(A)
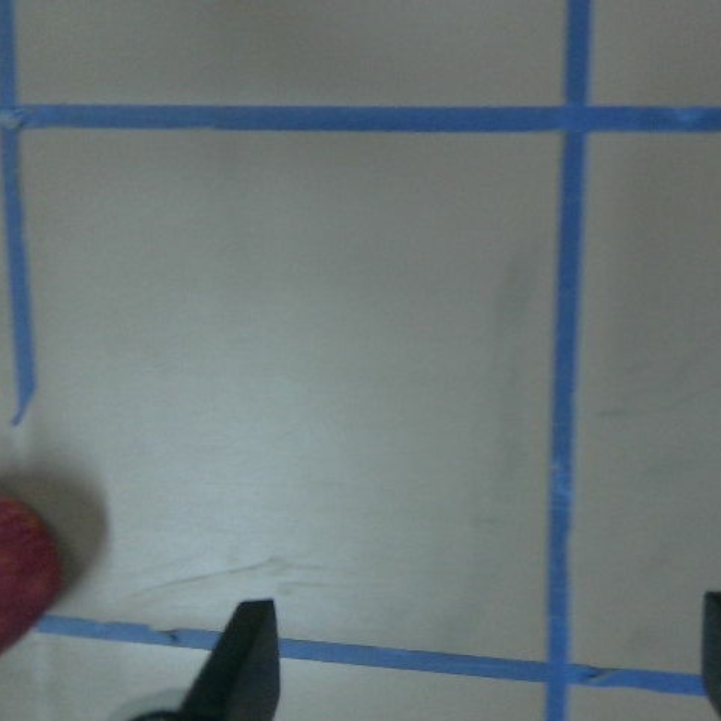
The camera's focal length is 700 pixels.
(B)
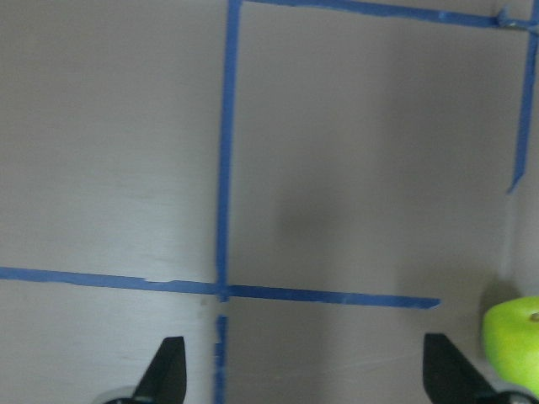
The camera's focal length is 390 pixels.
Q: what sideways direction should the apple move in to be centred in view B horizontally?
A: left
